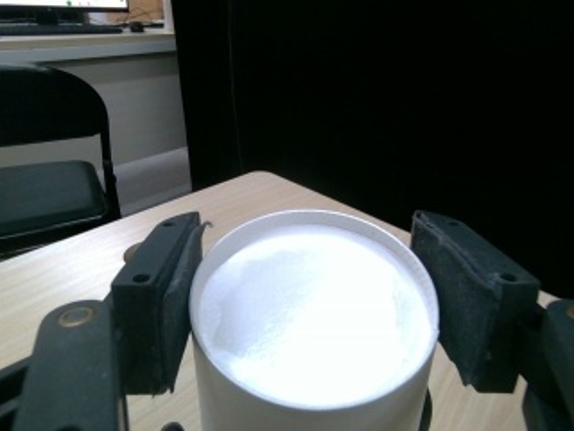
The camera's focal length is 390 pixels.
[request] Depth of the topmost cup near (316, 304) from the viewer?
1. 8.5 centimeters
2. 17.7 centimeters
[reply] 1. 8.5 centimeters
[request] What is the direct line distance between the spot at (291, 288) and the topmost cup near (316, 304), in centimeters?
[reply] 0.7 centimeters
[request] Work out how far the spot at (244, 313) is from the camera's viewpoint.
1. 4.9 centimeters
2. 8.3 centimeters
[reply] 2. 8.3 centimeters
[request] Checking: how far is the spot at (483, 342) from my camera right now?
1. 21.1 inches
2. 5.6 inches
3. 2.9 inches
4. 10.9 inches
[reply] 3. 2.9 inches
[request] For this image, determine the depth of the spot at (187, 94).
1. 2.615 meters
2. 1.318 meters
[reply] 2. 1.318 meters
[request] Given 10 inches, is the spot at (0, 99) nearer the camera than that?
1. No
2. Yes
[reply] 1. No
